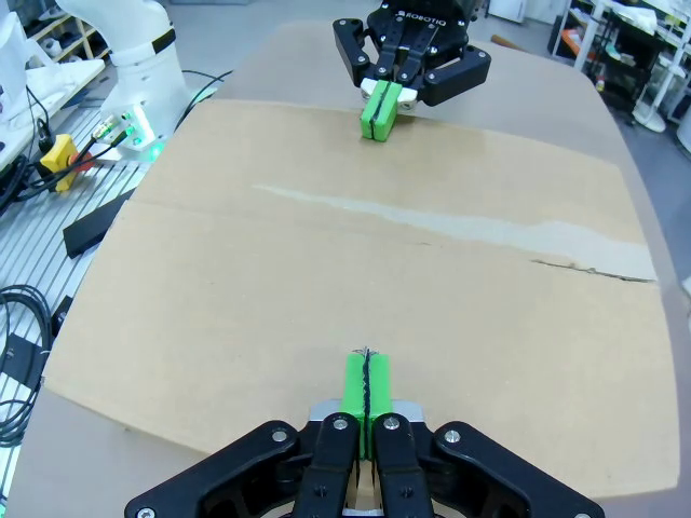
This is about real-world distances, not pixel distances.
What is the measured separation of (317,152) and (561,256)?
6.39 inches

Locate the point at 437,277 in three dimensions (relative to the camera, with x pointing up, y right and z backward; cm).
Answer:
(-0.5, 4.4, -18.6)

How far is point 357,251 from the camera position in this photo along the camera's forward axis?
19.4 centimetres

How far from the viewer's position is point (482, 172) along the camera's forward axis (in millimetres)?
230

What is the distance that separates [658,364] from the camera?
0.515ft

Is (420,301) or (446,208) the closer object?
(420,301)

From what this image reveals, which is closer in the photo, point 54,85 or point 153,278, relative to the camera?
point 153,278

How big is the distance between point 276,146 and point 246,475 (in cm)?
21.4

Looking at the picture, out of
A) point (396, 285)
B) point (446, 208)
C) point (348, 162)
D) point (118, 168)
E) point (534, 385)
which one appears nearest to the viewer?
point (534, 385)

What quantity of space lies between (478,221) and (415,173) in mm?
50

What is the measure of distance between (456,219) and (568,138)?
36.0cm

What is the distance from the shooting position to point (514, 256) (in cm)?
19.4

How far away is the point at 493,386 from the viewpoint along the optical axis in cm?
15.5

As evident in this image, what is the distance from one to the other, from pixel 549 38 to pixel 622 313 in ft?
12.072

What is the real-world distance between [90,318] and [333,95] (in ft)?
1.323

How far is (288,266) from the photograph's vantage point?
0.188 meters

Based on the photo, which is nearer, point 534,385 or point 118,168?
point 534,385

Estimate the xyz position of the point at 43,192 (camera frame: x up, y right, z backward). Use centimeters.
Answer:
(14.2, -57.7, -57.5)

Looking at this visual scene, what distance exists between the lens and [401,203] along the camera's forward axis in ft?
0.703

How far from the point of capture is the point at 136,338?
16.4 cm

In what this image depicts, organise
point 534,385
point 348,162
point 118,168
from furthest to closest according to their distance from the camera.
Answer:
point 118,168, point 348,162, point 534,385

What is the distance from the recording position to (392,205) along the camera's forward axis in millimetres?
214

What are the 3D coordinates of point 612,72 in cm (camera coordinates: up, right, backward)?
(131.0, 179.3, -196.5)
